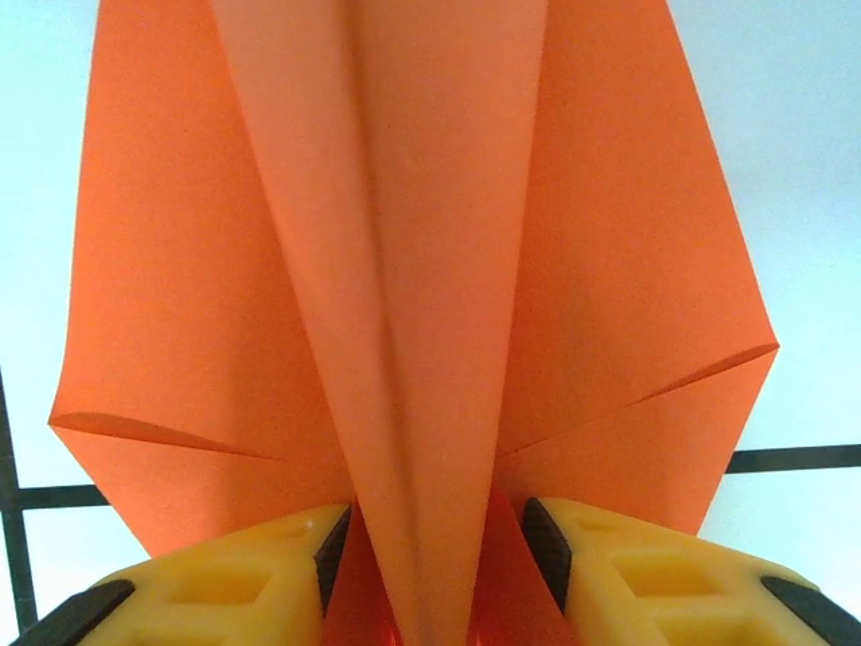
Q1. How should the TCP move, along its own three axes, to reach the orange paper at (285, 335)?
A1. 2.6 cm left, 3.2 cm up and 1.0 cm forward, relative to the hand.

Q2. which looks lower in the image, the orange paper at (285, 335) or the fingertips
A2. In the image, the fingertips appear lower than the orange paper at (285, 335).

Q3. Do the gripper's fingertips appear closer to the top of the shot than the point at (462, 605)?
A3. Yes.

